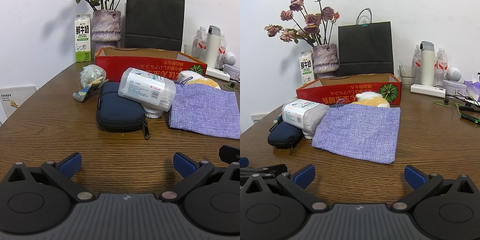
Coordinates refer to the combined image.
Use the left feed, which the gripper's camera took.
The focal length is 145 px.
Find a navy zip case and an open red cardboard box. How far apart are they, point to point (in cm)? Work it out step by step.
Navy zip case: at (118, 108), depth ≈ 21.1 cm
Open red cardboard box: at (148, 63), depth ≈ 36.1 cm
Gap in the image plane ≈ 14.6 cm
Depth gap = 36.1 − 21.1 = 15.0 cm
Distance = √(gap in the image plane² + depth gap²) = √(14.6² + 15.0²) = 20.9 cm
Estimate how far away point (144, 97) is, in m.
0.21
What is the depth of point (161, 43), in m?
0.56
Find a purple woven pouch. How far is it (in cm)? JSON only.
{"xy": [205, 109], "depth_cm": 22.6}
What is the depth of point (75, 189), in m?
0.06
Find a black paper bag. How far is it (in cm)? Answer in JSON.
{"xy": [154, 21], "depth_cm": 51.4}
